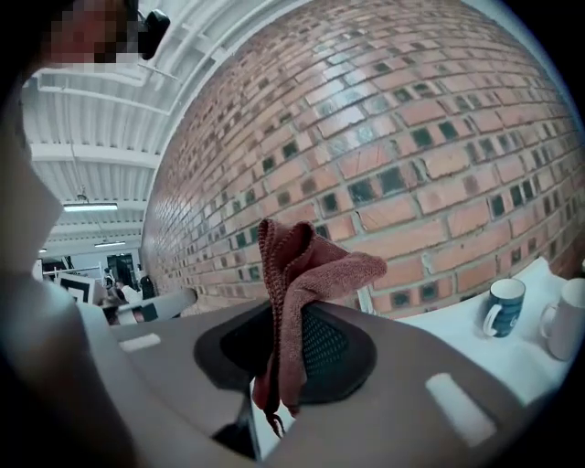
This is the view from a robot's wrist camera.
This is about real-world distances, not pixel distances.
(1) Next, the distance between point (371, 301) and point (345, 303).
Solution: approx. 62 mm
(2) Estimate depth: point (375, 189).
Solution: approx. 256 mm
(3) Kindly provide the distance between point (375, 189) and point (307, 177).
Solution: approx. 160 mm
(4) How far does point (345, 303) lie from the point of view of this shot?
Solution: approx. 298 mm
(5) Depth-wise, point (194, 239) or point (371, 301): which comes first?
Solution: point (371, 301)
(6) What's the z-distance of point (307, 177) from the camera?
Solution: approx. 329 mm
